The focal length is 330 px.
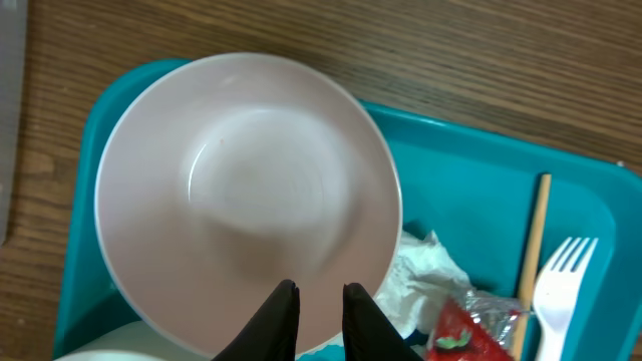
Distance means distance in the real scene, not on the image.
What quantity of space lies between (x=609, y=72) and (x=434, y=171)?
107mm

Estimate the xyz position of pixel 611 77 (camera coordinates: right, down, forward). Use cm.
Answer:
(15.5, -5.5, 17.2)

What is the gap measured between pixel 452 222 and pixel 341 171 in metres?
0.070

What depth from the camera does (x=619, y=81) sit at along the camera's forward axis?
6.80 inches

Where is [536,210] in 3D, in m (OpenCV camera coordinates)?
(0.116, 0.016, 0.175)

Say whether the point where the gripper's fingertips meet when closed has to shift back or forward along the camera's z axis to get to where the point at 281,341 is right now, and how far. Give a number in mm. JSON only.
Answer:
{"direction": "back", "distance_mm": 32}

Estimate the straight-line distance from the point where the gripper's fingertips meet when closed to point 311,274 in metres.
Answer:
0.071

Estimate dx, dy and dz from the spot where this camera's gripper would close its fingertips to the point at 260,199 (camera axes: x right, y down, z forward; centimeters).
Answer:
(-3.1, -2.5, 7.3)

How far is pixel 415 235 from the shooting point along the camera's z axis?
17.9cm

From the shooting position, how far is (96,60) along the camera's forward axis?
6.51 inches

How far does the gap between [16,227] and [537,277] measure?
0.289 metres

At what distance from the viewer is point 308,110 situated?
0.504 feet

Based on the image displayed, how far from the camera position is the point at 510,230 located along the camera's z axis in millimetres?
180

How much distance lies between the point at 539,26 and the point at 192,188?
0.197m

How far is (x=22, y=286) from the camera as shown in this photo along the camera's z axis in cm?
18.2

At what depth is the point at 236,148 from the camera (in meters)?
0.163

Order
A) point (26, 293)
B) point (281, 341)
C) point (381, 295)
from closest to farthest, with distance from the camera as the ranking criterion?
point (281, 341)
point (381, 295)
point (26, 293)

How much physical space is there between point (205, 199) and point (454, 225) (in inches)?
5.26

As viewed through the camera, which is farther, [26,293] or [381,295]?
[26,293]

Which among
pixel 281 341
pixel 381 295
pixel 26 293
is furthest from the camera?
pixel 26 293

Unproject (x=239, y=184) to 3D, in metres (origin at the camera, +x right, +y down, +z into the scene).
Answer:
(-0.042, 0.001, 0.166)

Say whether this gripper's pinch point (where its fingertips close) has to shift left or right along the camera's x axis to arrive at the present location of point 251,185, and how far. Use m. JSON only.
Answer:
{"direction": "left", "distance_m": 0.035}

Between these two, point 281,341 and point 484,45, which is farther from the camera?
point 484,45

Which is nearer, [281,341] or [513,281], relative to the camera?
[281,341]

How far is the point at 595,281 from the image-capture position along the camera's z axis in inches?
7.26

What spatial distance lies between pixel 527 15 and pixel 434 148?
83 mm

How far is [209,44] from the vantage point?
0.166m
